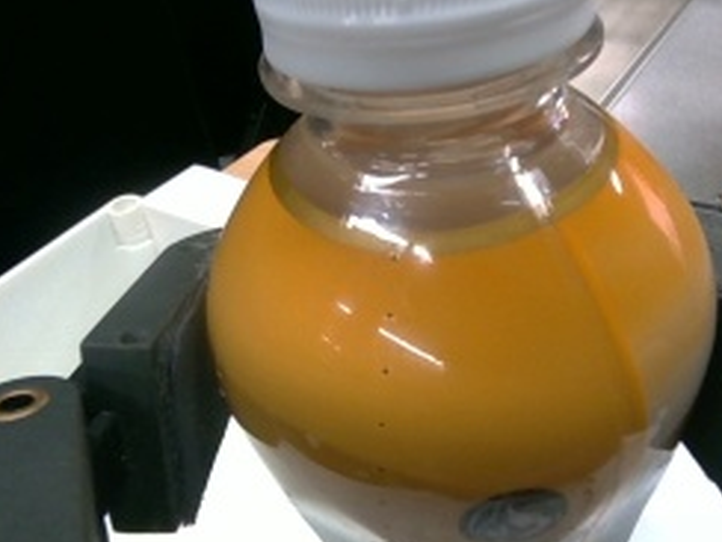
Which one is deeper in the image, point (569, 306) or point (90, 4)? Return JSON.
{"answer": "point (90, 4)"}
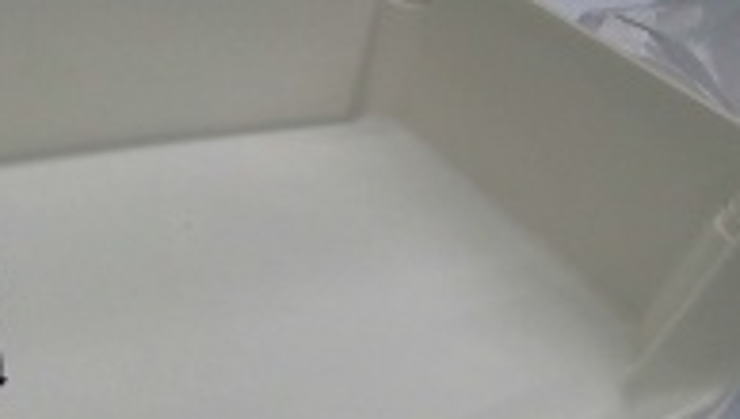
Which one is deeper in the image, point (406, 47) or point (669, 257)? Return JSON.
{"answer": "point (406, 47)"}
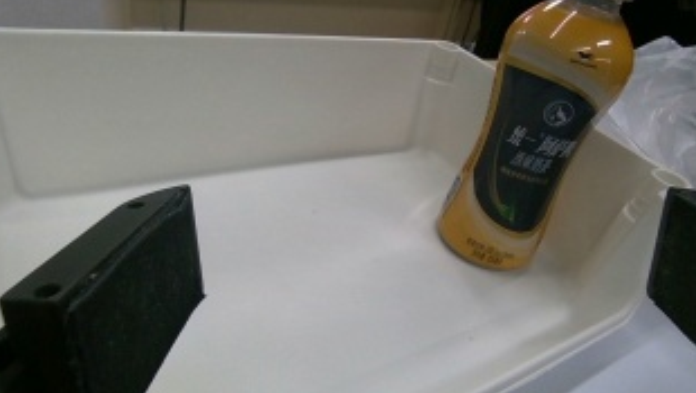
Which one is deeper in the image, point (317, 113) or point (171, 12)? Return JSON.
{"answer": "point (171, 12)"}
